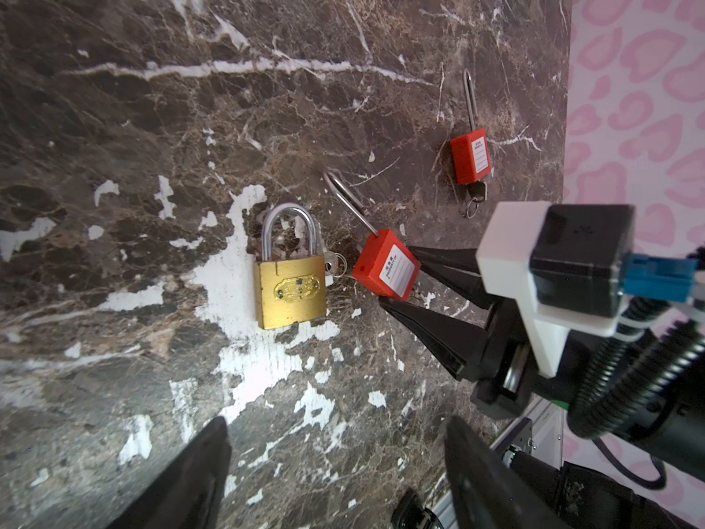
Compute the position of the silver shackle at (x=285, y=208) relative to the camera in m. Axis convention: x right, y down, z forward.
(-0.030, -0.032, 0.184)
